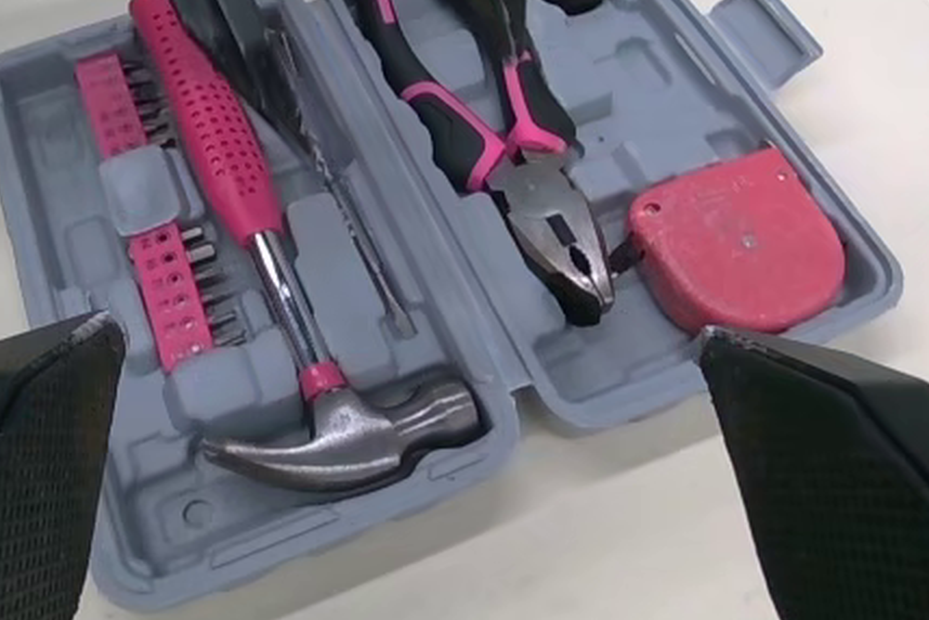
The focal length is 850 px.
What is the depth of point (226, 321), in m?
0.26
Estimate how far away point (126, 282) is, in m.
0.26
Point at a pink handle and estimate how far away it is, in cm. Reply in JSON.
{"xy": [224, 150], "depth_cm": 27.5}
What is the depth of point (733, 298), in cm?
24.7
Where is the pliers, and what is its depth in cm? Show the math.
Position in the image: (516, 165)
Edges: (442, 171), (558, 103)
Span in the image = √((558 - 442)² + (171 - 103)²) = 134 px
True span ≈ 4.6 cm
Depth = focal length × true span / span in the image = 850 × 4.6 / 134 = 29.2 cm
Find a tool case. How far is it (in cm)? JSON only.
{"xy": [665, 85], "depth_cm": 29.9}
